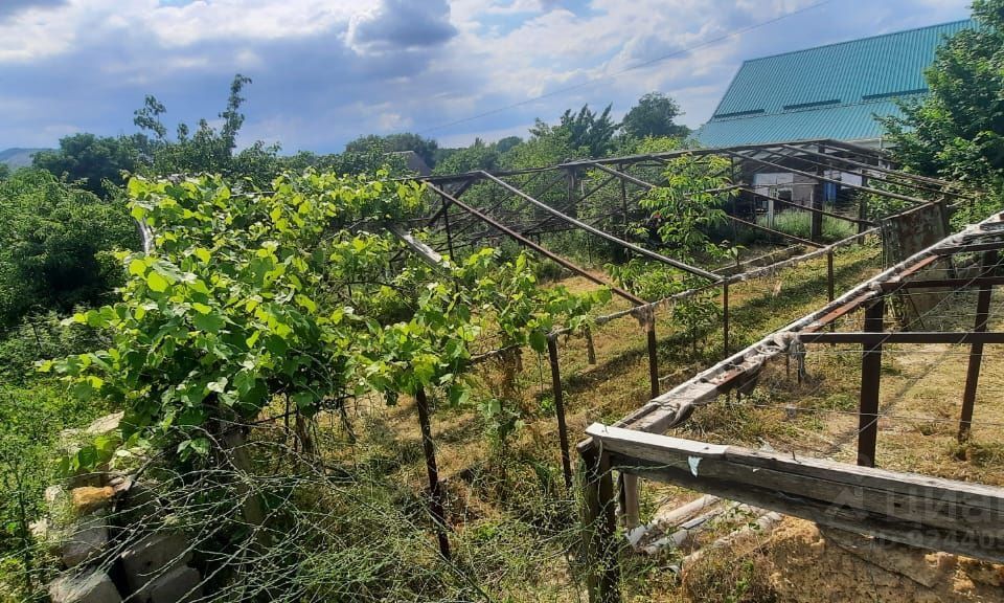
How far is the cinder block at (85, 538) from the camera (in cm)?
308.0
